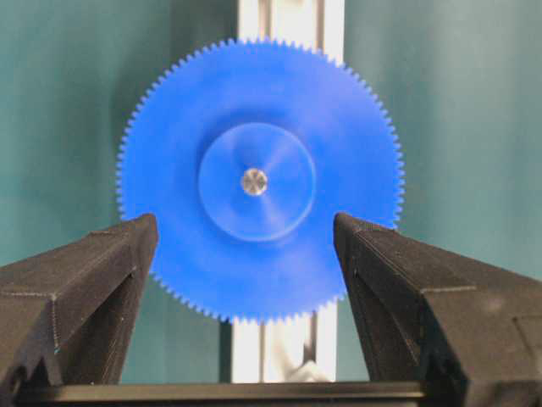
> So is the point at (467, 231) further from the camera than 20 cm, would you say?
yes
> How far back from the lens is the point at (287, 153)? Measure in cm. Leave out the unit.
27.7
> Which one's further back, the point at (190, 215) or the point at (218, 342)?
point at (218, 342)
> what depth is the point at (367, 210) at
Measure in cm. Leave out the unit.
28.2
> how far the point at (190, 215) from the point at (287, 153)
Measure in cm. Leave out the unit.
6.1
